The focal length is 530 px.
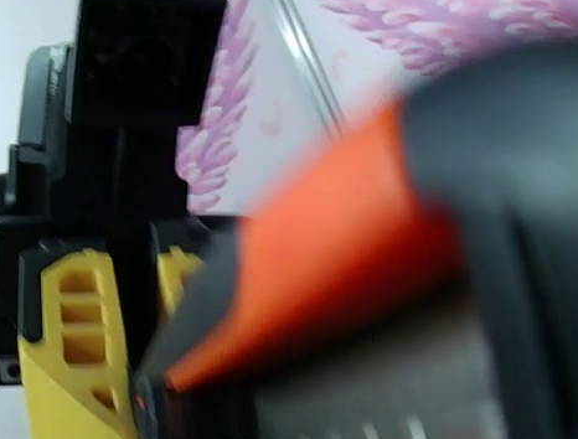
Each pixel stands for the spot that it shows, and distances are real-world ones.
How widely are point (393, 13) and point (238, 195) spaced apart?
1.275ft

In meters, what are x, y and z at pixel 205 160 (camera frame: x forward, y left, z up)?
(0.855, 0.136, 0.098)

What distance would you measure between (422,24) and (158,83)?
62.9cm

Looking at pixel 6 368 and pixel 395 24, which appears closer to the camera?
pixel 6 368

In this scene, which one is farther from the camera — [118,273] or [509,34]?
[509,34]

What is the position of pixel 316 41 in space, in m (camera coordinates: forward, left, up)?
(0.902, -0.054, 0.319)

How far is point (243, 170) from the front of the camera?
2.877ft

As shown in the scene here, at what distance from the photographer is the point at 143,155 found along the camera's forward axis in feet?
0.536

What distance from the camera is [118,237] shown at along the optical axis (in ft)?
0.507

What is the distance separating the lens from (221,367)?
0.193 feet

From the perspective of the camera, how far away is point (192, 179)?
2.771 ft

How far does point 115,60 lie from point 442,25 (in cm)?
61.9

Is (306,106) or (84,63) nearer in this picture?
(84,63)

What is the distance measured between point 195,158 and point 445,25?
1.471 feet

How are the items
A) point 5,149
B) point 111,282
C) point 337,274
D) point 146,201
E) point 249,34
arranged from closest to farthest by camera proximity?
point 337,274, point 111,282, point 146,201, point 5,149, point 249,34

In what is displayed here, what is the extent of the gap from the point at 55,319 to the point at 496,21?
617 millimetres

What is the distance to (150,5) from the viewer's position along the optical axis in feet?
0.420

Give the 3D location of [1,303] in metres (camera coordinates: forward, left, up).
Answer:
(0.148, 0.091, -0.025)

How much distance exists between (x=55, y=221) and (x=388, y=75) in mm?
710

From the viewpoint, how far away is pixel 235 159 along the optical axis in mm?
874

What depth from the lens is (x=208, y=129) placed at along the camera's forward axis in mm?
863

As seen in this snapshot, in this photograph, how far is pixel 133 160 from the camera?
16.3 cm

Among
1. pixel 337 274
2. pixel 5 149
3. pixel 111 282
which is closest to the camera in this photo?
pixel 337 274
